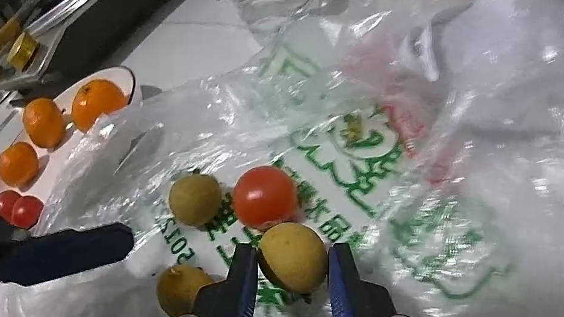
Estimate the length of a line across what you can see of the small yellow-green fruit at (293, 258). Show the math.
Actual size ≈ 2.3 cm
Edge pixels: (293, 222), (293, 292)
Size in pixels = 292 - 222 = 70 px
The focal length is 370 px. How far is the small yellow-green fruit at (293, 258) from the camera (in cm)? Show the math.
Depth = focal length × actual size / size in pixels = 370 × 2.3 / 70 = 12.2 cm
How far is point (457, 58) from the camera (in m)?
0.12
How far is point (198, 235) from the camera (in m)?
0.18
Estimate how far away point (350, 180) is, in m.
0.17
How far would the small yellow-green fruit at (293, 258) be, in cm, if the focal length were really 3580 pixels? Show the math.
Depth = focal length × actual size / size in pixels = 3580 × 2.3 / 70 = 117.6 cm
